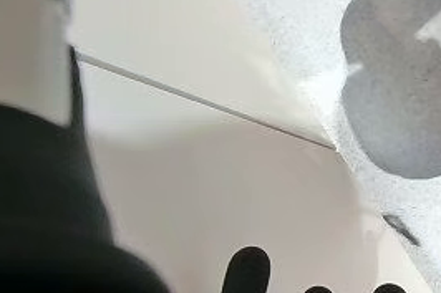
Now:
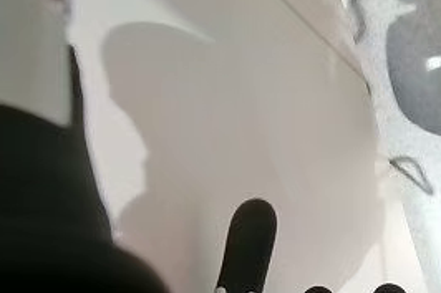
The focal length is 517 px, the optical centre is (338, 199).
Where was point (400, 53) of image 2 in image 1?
[362, 113]
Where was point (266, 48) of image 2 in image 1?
[234, 175]
